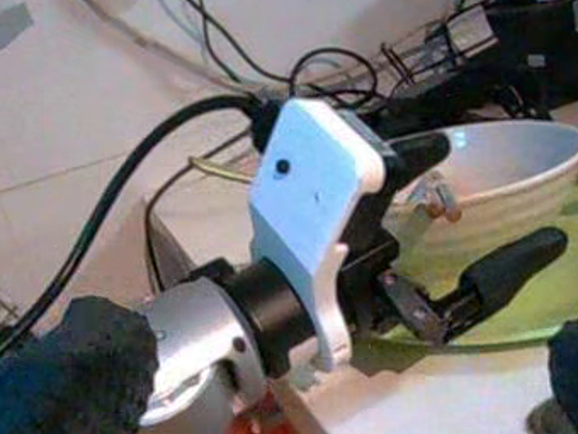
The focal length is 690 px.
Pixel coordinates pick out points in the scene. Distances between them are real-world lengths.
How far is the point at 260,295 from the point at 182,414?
0.184 ft

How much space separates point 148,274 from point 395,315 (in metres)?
0.613

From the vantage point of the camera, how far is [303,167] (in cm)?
25.4

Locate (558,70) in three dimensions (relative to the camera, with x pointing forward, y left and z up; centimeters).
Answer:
(71.0, -27.9, 15.1)

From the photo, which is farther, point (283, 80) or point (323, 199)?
point (283, 80)

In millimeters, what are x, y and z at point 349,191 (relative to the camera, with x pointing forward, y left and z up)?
(237, -21, 9)

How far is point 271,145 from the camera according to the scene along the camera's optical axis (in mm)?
267

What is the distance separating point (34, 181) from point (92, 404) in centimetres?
77.0

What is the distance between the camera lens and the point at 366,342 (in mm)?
348

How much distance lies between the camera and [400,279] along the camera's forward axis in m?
0.289

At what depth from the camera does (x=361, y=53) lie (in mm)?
887

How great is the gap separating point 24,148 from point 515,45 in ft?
1.814

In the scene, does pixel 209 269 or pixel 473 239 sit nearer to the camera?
pixel 209 269

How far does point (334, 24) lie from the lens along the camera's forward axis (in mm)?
867

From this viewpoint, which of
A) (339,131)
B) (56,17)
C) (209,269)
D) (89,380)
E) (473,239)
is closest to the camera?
(89,380)

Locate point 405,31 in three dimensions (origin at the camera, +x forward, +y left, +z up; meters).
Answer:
(0.899, -0.150, 0.239)

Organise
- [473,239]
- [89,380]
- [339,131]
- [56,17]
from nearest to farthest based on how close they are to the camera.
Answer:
[89,380], [339,131], [473,239], [56,17]

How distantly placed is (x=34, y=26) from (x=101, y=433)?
0.754 meters

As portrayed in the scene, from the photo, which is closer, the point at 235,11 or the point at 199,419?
the point at 199,419

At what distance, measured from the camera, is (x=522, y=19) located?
2.395 feet

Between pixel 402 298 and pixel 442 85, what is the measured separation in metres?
0.395

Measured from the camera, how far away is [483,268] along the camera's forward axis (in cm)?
28.2

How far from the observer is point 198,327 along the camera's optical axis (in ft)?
0.846
